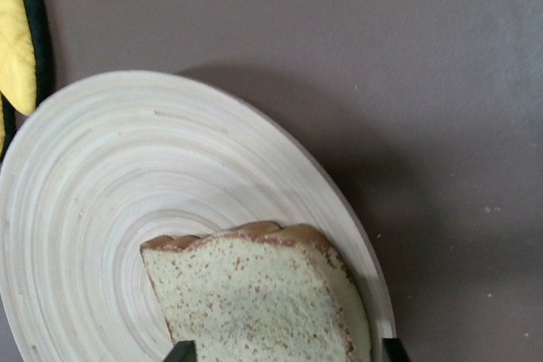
<question>How distant is the toast located at <259, 319> from the gripper fingertips?</question>
<answer>roughly 54mm</answer>
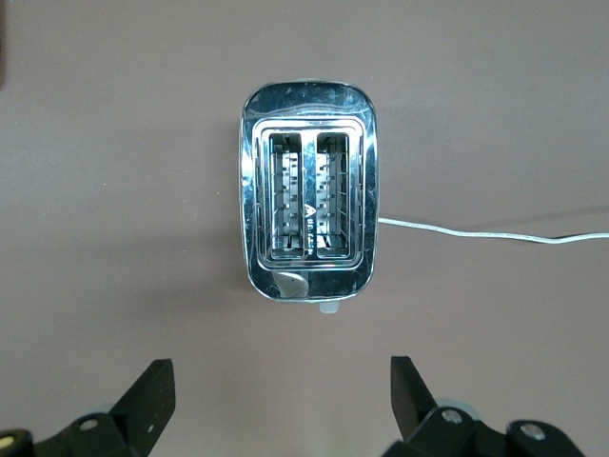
<question>How distant is the toaster located at <308, 228> from the gripper fingertips?</question>
<answer>roughly 262mm</answer>
